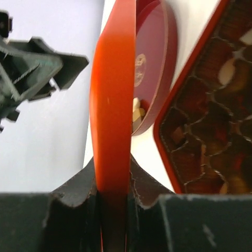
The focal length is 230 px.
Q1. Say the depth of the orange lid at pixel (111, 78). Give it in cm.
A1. 6.6 centimetres.

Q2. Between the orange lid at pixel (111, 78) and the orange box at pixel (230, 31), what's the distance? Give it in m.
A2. 0.196 metres.

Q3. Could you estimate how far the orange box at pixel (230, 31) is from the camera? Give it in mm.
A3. 216 millimetres.

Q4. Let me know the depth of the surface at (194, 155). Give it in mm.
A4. 263 millimetres.

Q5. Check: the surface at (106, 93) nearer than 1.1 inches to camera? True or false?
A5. False.

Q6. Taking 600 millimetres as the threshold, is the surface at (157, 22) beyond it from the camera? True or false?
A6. False.

